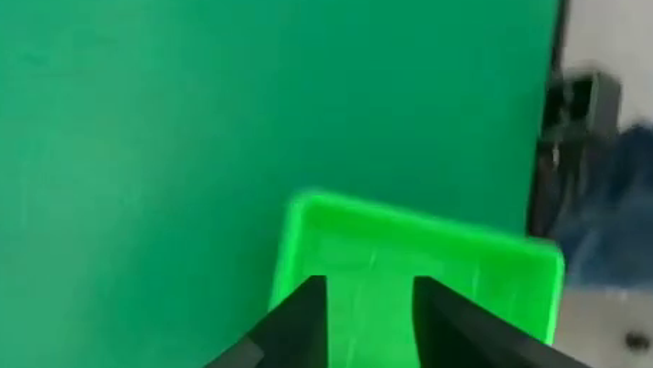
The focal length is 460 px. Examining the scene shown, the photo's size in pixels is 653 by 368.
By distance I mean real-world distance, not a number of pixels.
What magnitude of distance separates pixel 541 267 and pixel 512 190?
0.243 ft

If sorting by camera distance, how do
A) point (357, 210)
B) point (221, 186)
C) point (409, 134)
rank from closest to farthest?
point (357, 210) < point (221, 186) < point (409, 134)

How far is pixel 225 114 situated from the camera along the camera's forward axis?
0.251 meters

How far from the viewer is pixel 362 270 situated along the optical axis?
25.8 cm

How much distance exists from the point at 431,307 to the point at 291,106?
0.192 metres

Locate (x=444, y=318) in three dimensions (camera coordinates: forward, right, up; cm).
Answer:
(8.0, 2.1, -2.4)

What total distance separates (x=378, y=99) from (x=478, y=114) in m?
0.071

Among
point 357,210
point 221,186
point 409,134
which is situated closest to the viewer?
point 357,210

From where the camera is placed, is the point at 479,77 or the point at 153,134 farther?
the point at 479,77

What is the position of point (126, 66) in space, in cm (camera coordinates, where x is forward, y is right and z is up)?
(23.8, -10.1, 5.9)

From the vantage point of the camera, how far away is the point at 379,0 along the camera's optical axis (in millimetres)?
285

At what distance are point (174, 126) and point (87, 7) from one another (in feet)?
0.233

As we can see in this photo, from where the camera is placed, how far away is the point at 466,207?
292 millimetres

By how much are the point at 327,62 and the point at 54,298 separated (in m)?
0.189

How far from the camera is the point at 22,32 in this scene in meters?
0.226

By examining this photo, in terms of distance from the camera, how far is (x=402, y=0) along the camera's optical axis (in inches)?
11.44

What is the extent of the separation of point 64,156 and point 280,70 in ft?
0.390

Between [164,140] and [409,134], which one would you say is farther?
[409,134]

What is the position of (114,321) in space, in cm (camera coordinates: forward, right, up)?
(22.4, -10.5, -6.8)

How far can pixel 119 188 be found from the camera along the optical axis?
0.231m

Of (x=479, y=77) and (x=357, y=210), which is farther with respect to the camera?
(x=479, y=77)

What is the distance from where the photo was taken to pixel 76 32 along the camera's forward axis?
23.3 cm

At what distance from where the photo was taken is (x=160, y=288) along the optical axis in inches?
9.13
